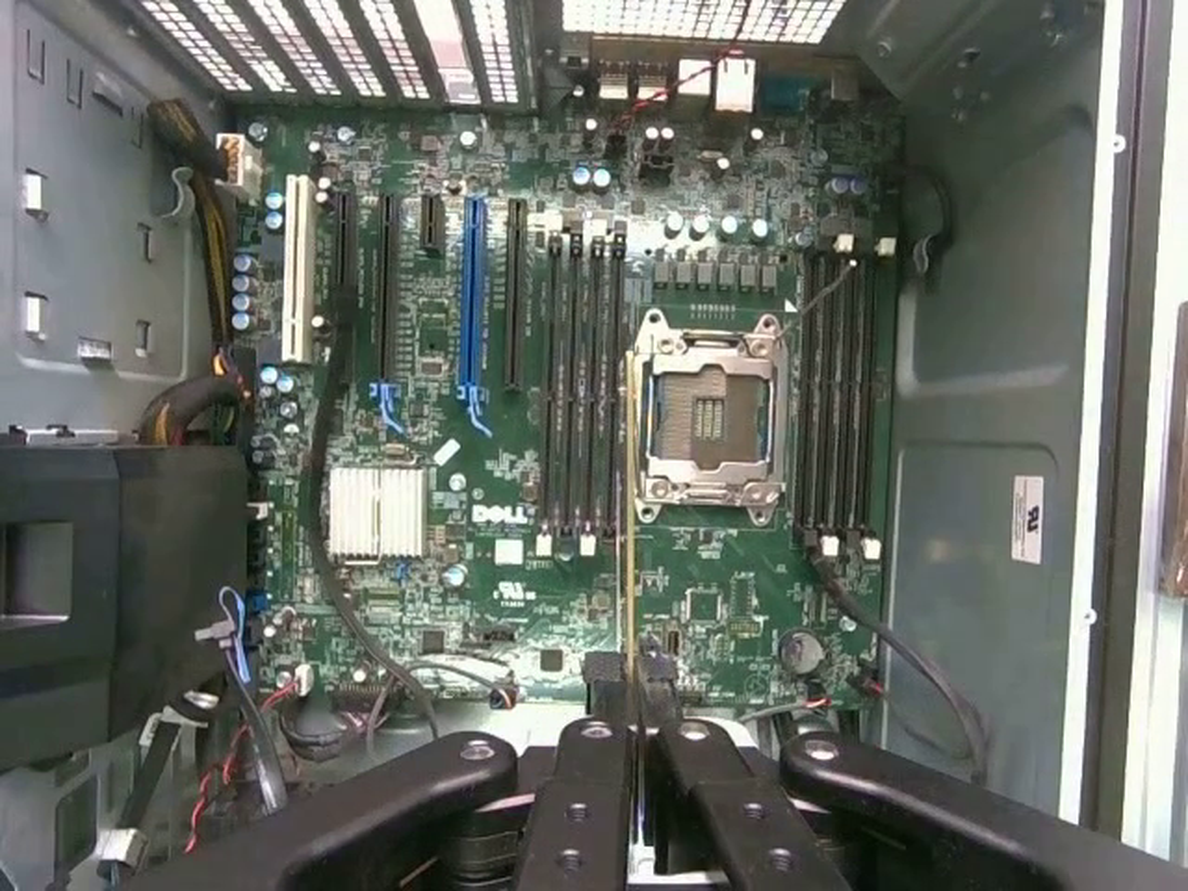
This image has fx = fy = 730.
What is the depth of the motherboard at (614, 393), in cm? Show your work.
Physical size ≈ 30.6 cm
Endpoints: (257, 381), (888, 403)
Apparent size = sqrt((888 - 257)^2 + (403 - 381)^2) = 631 px
Distance from the camera = focal length * physical size / apparent size = 730 * 30.6 / 631 = 35.4 cm
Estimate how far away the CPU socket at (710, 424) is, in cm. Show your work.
Physical size ≈ 8.3 cm
Endpoints: (709, 503), (712, 330)
Apparent size = sqrt((712 - 709)^2 + (503 - 330)^2) = 173 px
Distance from the camera = focal length * physical size / apparent size = 730 * 8.3 / 173 = 35.0 cm
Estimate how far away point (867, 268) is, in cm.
35.6
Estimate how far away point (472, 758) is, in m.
0.100
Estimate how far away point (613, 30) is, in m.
0.312
